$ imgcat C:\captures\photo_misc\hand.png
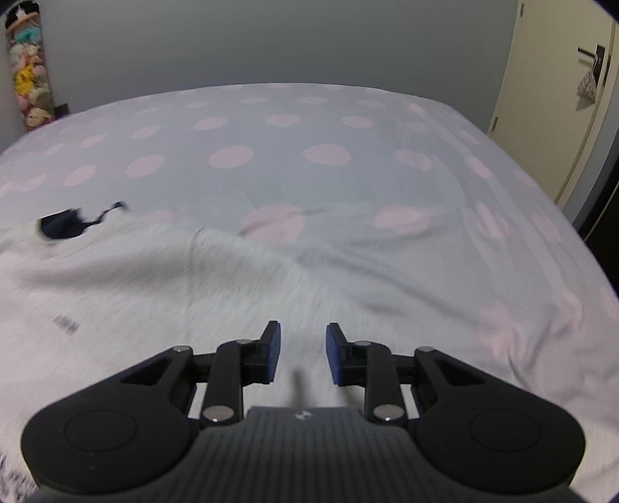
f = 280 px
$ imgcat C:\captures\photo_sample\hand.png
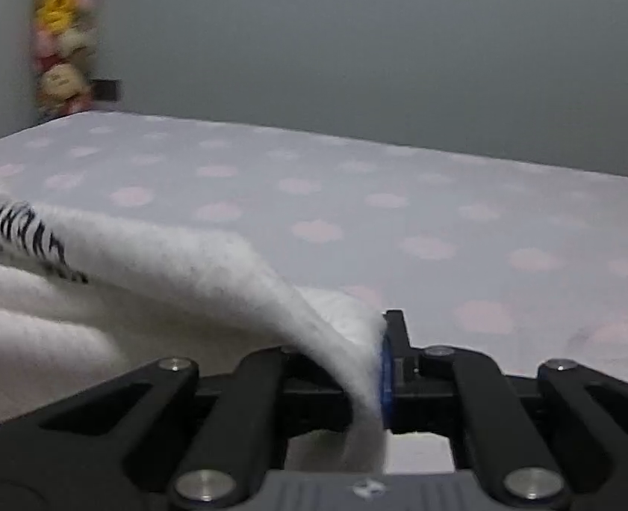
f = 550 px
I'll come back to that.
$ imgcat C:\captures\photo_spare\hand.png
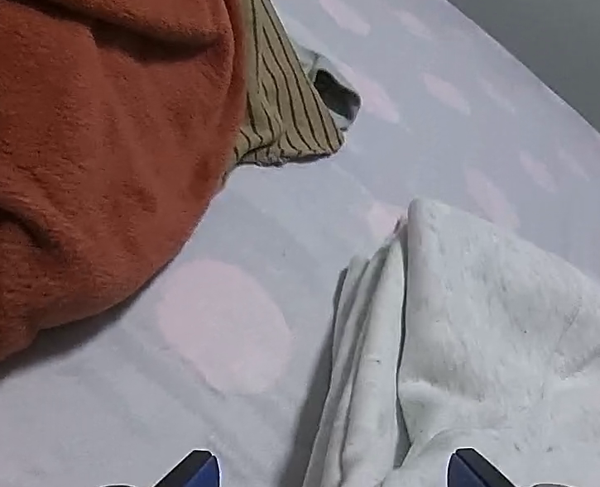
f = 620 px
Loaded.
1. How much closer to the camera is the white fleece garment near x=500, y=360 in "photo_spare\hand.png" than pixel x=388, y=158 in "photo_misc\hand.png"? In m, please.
0.158
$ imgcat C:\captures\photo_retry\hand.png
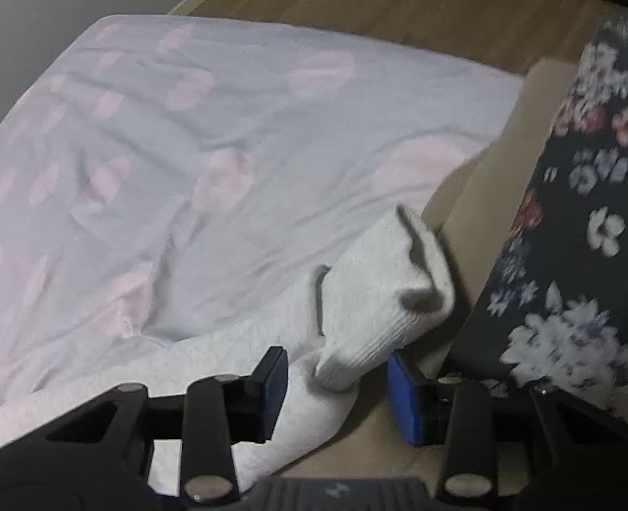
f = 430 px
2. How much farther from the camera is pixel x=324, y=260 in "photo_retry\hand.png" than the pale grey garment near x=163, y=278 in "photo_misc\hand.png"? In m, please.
0.077
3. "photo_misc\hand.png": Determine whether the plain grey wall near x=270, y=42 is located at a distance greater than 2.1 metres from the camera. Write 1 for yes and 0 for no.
0
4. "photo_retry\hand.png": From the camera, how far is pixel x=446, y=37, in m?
1.044
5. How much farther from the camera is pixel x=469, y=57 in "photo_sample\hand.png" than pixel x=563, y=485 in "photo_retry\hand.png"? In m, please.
1.590
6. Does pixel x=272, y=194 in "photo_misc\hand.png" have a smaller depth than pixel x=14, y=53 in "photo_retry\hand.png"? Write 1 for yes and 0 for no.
1
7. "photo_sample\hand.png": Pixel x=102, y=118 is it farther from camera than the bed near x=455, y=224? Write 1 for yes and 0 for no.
1
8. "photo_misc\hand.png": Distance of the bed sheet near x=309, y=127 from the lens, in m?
0.480
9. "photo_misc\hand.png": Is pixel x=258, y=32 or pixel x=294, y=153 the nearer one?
pixel x=294, y=153
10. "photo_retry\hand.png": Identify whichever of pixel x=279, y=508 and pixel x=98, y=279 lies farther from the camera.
pixel x=98, y=279
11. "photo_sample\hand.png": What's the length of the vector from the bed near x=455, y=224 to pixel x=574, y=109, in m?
1.107
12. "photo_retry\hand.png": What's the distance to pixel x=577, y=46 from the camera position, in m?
0.880
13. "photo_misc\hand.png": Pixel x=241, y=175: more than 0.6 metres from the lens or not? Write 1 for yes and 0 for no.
0
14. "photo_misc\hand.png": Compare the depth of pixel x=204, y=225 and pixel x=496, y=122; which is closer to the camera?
pixel x=204, y=225
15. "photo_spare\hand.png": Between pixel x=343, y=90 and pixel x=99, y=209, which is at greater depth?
pixel x=343, y=90
